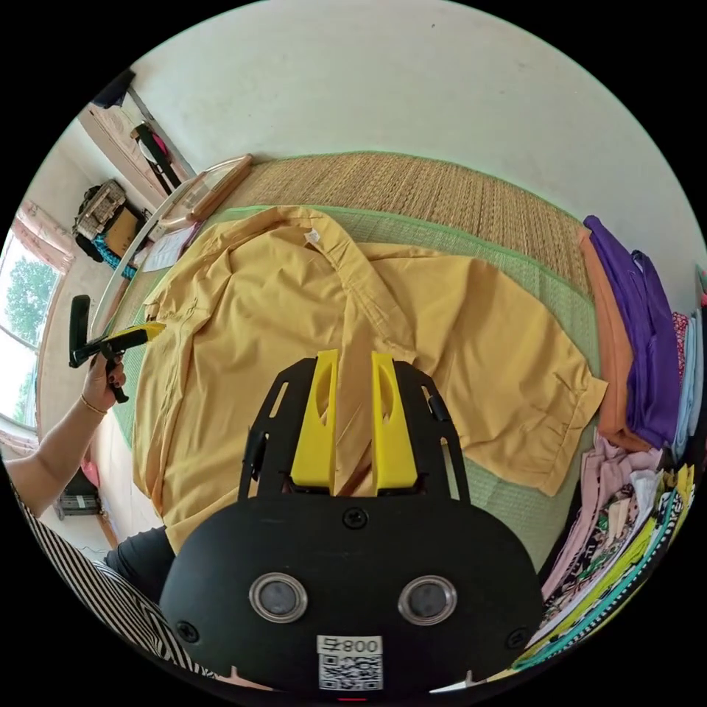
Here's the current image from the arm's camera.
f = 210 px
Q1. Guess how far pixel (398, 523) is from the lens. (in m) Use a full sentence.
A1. Looking through the camera, pixel (398, 523) is about 0.043 m away.

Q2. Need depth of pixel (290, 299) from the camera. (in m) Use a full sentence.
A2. The estimated depth of pixel (290, 299) from the camera is 0.357 m.

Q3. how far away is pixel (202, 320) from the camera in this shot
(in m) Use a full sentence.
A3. In camera coordinates, pixel (202, 320) has a depth of 0.383 m.

